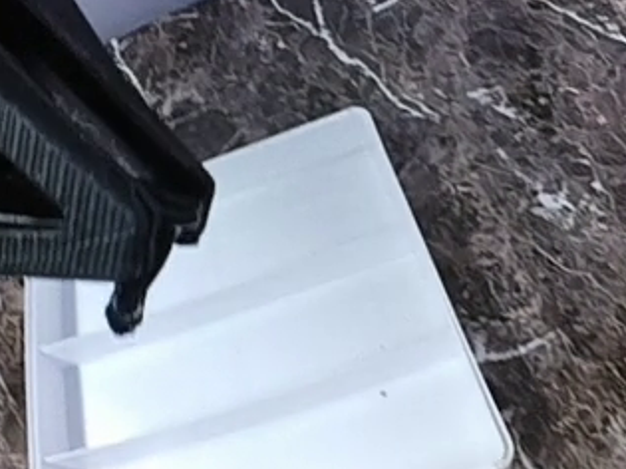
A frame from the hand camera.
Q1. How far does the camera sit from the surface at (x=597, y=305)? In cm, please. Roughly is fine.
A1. Approximately 39 centimetres.

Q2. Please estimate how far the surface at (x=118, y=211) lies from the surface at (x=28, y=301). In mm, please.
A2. Roughly 386 millimetres.

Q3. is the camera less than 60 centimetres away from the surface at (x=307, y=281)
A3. yes

